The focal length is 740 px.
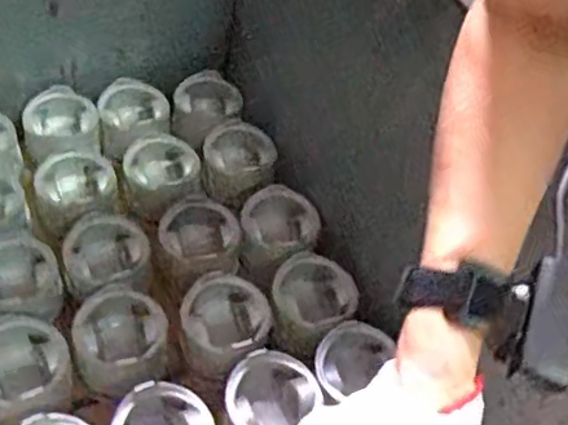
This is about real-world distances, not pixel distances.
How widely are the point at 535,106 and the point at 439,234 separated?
8.7 cm

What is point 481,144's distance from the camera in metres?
0.398

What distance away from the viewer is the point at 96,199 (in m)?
0.921

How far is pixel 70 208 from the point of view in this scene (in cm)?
94.3

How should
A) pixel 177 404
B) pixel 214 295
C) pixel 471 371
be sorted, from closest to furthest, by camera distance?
pixel 471 371, pixel 177 404, pixel 214 295

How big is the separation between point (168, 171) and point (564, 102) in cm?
69.8

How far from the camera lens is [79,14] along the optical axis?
1.015 metres

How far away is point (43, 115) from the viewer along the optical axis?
40.54 inches

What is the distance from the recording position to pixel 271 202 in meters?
0.965

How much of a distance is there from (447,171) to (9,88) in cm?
79.9

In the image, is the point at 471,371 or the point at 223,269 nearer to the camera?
the point at 471,371

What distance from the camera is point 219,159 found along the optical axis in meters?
0.982

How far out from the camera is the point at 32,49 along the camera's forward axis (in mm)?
1015

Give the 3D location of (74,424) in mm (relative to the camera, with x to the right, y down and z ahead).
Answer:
(-205, 207, 716)

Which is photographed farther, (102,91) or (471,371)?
(102,91)

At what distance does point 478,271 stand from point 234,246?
54.5 centimetres

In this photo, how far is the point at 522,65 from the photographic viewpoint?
39.1 cm

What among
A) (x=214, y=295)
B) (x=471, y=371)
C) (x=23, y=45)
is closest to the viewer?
(x=471, y=371)

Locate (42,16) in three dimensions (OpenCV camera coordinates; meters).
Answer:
(-0.328, -0.266, 0.991)

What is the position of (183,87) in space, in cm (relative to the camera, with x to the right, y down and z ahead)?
(-15.0, -18.7, 109.2)

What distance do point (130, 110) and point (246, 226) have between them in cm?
28.7

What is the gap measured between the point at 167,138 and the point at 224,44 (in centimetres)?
21.4

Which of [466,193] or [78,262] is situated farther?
[78,262]
